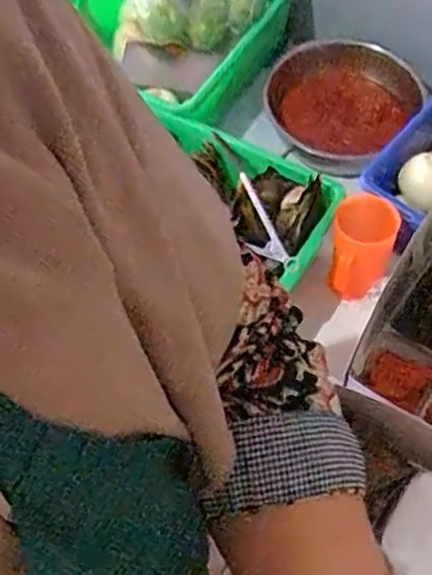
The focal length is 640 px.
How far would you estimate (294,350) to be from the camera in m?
0.335

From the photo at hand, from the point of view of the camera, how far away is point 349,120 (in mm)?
1099

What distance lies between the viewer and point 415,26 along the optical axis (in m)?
0.986

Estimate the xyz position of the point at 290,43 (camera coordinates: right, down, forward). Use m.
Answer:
(0.127, -0.394, 1.119)

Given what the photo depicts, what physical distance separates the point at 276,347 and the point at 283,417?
3.7cm

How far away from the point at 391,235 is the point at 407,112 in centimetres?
34.7

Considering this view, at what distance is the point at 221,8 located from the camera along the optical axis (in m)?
1.053

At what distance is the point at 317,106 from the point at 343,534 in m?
0.922

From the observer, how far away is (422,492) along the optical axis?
1.570 feet

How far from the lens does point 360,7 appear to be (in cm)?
108.2

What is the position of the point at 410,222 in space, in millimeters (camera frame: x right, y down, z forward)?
(260, -85, 850)

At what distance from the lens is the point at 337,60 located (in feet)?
3.500

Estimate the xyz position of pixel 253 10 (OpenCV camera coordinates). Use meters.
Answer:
(0.061, -0.404, 1.025)

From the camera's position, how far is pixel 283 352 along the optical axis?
0.332 meters

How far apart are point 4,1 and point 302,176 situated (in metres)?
0.732

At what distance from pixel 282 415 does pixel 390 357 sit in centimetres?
27.9

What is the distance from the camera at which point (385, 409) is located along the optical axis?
0.479m
